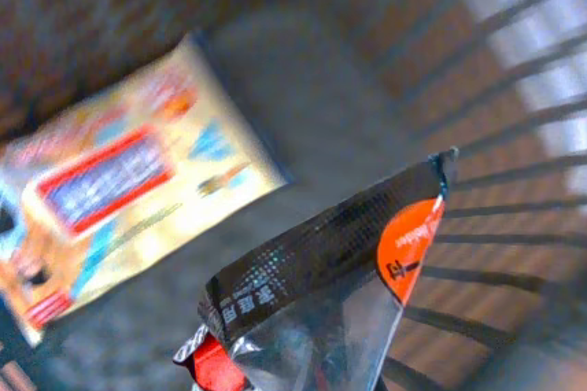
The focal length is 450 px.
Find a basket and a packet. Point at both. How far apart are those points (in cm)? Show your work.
Basket: pixel (554, 77), depth: about 27.8 cm
Packet: pixel (63, 210), depth: about 27.3 cm
Offset in the image plane: about 31.7 cm
Depth offset = 27.8 - 27.3 = 0.5 cm
Straight-line distance = sqrt(offset in the image plane^2 + depth offset^2) = sqrt(31.7^2 + 0.5^2) = 31.7 cm
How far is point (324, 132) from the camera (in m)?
0.356
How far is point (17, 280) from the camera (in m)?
0.274
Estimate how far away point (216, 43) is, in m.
0.327
